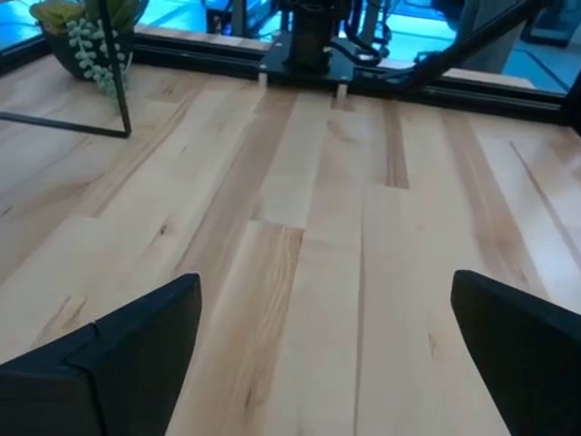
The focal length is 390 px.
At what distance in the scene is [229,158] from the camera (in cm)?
37.8

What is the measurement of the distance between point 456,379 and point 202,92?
421 millimetres

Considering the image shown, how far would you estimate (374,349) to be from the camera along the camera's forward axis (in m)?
0.227

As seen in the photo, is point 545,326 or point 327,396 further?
point 327,396

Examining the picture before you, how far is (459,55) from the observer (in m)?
0.488

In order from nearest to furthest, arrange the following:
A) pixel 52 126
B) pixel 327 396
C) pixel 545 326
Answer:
pixel 545 326 → pixel 327 396 → pixel 52 126

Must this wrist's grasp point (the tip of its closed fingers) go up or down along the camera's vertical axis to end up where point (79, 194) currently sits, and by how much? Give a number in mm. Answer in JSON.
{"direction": "up", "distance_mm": 39}

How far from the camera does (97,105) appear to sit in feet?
1.430

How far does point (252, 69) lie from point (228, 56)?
0.053 meters

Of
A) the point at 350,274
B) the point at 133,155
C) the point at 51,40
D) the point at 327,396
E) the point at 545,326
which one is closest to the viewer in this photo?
the point at 545,326

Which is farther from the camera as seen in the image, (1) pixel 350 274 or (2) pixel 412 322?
(1) pixel 350 274

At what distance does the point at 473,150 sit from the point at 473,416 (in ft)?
1.029

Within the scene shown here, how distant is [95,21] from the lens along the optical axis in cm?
44.1

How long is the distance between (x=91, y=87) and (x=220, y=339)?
392 mm

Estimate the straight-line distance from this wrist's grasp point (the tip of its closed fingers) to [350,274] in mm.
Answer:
167

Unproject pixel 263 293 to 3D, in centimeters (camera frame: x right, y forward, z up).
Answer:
(-1.7, 25.2, -4.9)

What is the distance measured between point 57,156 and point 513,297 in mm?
380

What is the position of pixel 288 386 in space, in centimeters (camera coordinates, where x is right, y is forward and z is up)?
(-0.1, 20.5, -8.9)

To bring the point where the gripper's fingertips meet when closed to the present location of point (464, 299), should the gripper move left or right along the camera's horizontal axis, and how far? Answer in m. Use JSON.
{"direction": "right", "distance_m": 0.035}

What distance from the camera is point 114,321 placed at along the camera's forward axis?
0.075 metres

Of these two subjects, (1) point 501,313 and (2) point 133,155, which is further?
(2) point 133,155

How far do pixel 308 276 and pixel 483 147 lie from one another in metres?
0.300

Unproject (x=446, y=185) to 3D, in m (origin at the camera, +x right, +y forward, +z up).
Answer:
(0.149, 0.373, 0.031)

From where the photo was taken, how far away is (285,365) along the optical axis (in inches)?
8.43

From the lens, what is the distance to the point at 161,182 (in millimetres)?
336

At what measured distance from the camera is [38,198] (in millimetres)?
305

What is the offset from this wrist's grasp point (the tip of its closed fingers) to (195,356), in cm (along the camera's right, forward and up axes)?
(-6.2, 10.4, -5.6)
